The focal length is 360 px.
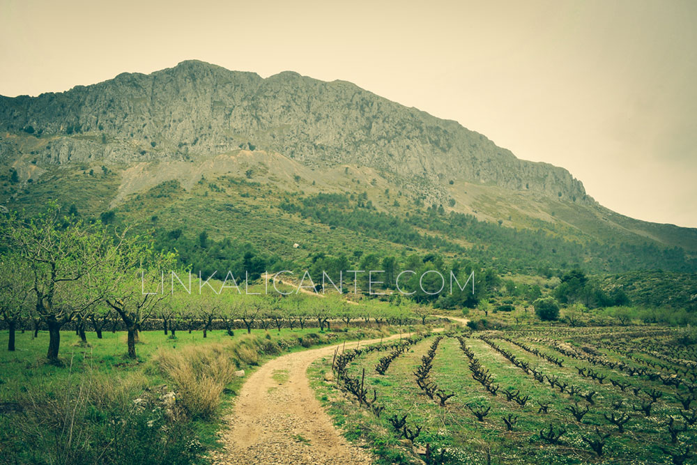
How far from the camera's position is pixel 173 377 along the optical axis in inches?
647

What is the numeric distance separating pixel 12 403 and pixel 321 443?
10031 millimetres

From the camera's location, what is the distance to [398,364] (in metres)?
30.2

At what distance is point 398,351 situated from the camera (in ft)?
116

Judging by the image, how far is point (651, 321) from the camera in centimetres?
7525

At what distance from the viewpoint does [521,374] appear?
2652 cm

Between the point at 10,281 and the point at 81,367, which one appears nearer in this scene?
the point at 81,367

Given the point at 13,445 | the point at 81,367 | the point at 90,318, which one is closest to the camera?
the point at 13,445

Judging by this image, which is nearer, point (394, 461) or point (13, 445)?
point (13, 445)

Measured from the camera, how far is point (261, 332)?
1665 inches

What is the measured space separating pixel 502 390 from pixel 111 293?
24318 mm

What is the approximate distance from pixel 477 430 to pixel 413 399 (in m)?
4.97

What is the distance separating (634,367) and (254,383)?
97.9 ft

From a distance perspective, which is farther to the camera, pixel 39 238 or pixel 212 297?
pixel 212 297

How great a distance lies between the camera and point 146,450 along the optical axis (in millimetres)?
8773

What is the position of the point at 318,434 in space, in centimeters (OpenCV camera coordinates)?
(-113, 773, 1360)

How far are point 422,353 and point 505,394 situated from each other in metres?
17.2

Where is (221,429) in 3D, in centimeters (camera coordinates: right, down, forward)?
(-476, 735, 1330)

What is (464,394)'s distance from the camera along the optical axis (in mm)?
20016

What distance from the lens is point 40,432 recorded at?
8.41 meters

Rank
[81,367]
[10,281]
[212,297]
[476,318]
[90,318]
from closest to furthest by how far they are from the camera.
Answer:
1. [81,367]
2. [10,281]
3. [90,318]
4. [212,297]
5. [476,318]

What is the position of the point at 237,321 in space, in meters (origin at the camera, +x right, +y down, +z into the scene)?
(-14.89, 11.86, 47.62)

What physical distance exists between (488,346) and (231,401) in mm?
36479
